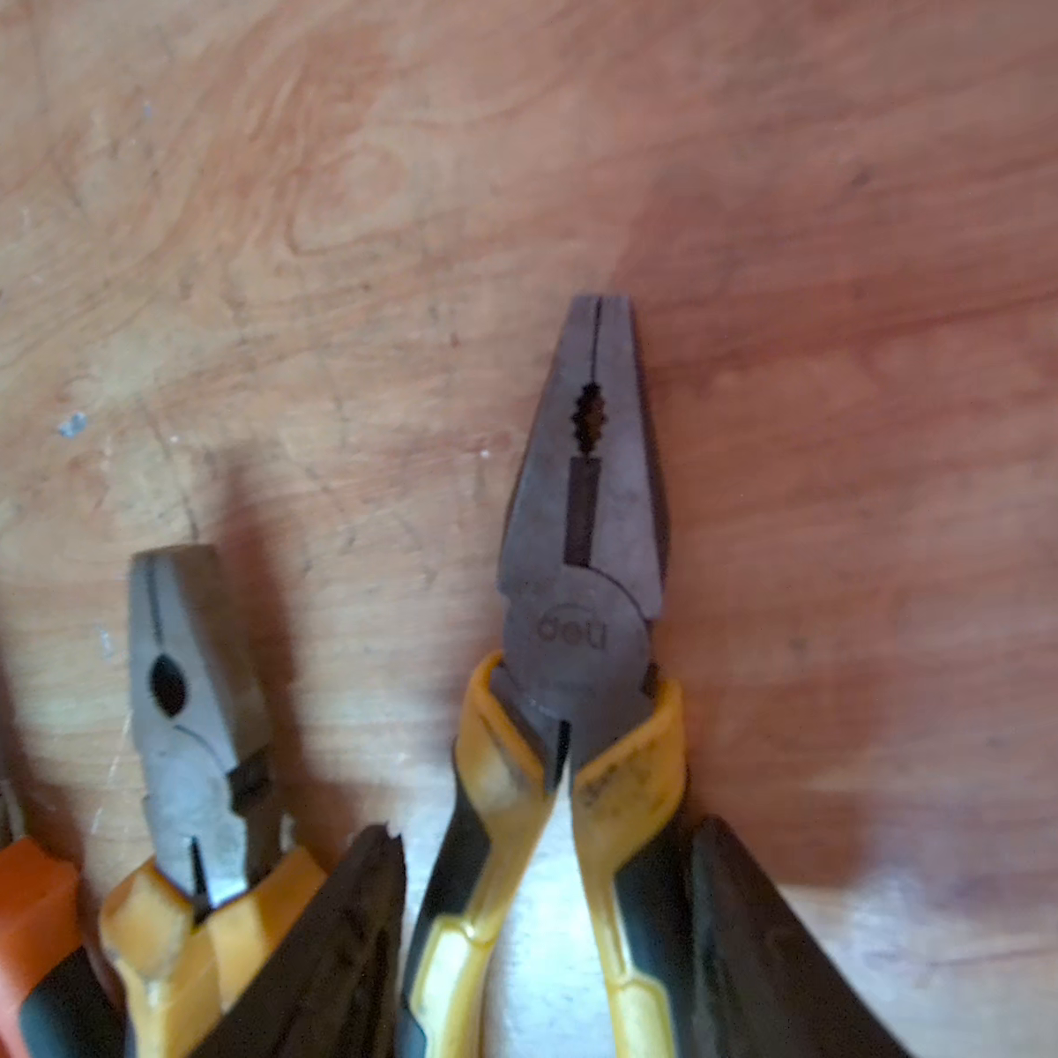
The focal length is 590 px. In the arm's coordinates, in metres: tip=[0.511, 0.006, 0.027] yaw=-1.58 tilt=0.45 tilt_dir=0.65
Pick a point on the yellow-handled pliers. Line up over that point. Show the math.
Yellow-handled pliers: pixel (573, 699)
Going straight down, the gripper lands at: (546, 856)
Error right in the image: about 0.006 m
Error up in the image: about 0.028 m
Image right, in the arm's axes = (cos(yaw), sin(yaw)) = (cos(-1.58), sin(-1.58)) = (-0.009, -1.000)
Image up, in the arm's axes = (-sin(yaw), cos(yaw)) = (1.000, -0.009)
Move = error right * image right + error up * image up = 0.006 * (-0.009, -1.000) + 0.028 * (1.000, -0.009) = (0.028, -0.006) m
Target = tip + move = (0.511, 0.006) + (0.028, -0.006) = (0.539, 0.000) m
Distance to move = sqrt(0.028^2 + (-0.006)^2) = 0.029 m
Lined up to begin with (within 0.02 m)? 0.029 >= 0.02, so no
